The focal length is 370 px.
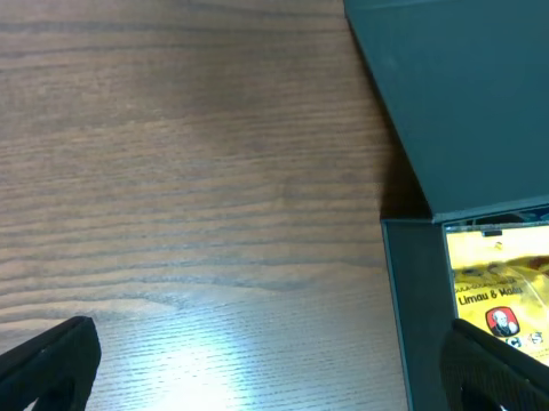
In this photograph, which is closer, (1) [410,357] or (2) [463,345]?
(2) [463,345]

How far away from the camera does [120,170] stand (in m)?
0.27

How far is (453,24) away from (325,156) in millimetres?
138

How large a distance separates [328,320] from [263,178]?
0.12 metres

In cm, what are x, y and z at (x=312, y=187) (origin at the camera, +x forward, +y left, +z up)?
(28.5, -2.9, 1.4)

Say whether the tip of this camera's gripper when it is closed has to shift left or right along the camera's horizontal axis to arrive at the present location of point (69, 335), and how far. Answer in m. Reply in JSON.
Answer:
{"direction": "left", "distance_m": 0.043}

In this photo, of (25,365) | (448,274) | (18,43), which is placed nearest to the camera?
(25,365)

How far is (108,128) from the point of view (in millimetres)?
271

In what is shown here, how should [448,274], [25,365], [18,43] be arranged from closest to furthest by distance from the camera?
[25,365], [448,274], [18,43]

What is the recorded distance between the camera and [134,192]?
10.70 inches

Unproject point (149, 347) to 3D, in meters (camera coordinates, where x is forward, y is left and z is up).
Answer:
(0.271, 0.093, -0.105)

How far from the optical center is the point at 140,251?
0.27m

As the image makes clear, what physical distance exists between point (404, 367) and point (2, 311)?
0.30m

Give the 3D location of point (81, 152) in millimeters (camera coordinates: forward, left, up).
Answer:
(269, 142, 39)

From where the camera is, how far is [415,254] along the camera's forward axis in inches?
9.62

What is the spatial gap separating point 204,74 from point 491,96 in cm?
20.1

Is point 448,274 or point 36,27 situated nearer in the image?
point 448,274

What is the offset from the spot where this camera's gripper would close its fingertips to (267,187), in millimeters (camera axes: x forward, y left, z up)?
(186, 3, 47)

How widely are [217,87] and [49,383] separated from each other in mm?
240

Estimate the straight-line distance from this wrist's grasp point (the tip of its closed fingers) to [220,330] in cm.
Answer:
19.4

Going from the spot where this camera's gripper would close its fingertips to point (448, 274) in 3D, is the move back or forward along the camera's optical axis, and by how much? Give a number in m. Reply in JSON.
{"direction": "forward", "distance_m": 0.115}

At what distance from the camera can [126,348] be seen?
0.27m

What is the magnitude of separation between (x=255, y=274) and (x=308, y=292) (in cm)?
4.3

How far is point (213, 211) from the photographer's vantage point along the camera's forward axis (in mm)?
277

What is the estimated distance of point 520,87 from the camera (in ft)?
0.83

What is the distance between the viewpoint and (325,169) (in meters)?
0.29
